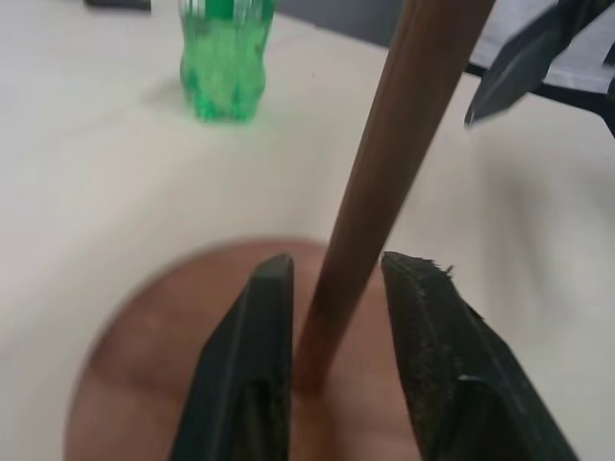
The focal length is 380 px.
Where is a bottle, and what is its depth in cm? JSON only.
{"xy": [225, 31], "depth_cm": 23.1}
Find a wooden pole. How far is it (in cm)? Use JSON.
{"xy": [438, 31], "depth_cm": 5.1}
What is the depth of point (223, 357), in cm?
6.3
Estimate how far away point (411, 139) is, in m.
0.066
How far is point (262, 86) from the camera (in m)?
0.282
